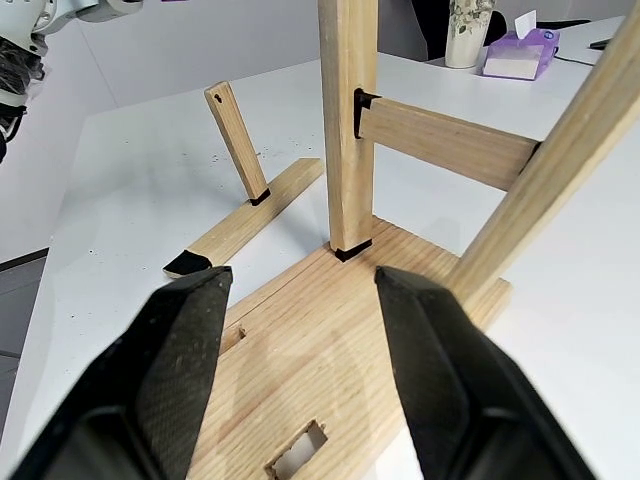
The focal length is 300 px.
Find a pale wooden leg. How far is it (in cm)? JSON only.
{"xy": [603, 110], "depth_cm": 10.5}
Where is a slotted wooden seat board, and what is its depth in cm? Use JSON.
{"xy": [310, 360], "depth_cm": 19.6}
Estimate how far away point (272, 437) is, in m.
0.17
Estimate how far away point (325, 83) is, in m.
0.19
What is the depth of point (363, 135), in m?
0.20
